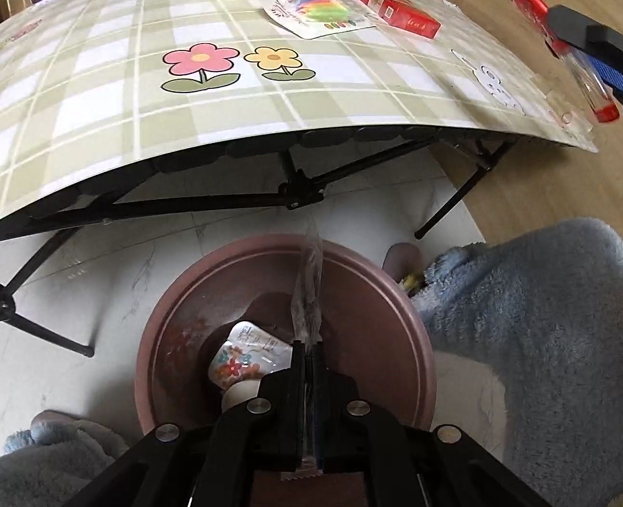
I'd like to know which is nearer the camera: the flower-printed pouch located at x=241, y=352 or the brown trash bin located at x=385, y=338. The brown trash bin
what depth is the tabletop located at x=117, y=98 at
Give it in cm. 10.1 centimeters
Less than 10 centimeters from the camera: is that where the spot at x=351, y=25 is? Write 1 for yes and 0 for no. 0
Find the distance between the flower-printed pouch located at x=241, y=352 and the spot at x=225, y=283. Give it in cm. 17.6 centimeters
